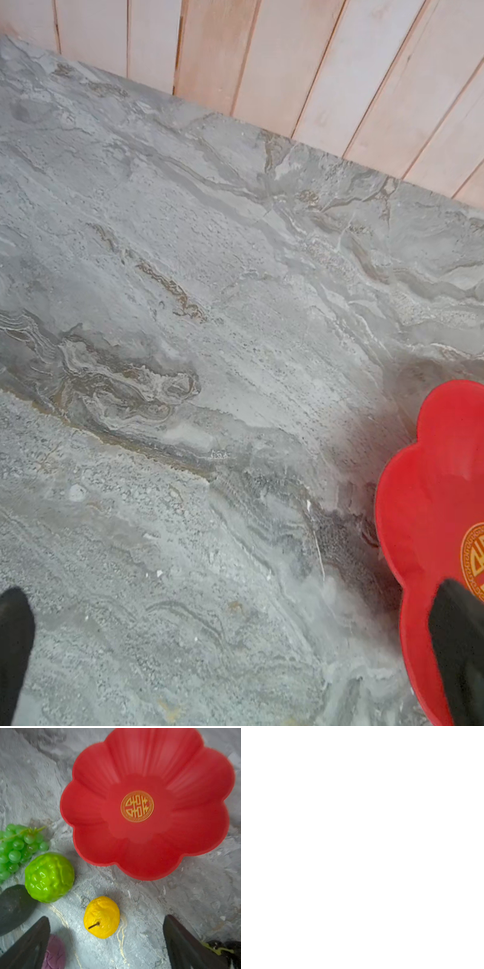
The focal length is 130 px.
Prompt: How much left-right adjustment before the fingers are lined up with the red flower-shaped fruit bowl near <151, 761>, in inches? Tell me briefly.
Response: Approximately 3.5 inches right.

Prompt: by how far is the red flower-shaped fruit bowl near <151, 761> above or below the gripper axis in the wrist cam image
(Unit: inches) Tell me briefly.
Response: 4.2 inches up relative to the gripper axis.

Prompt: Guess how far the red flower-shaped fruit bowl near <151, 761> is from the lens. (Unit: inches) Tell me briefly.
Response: 9.8 inches.

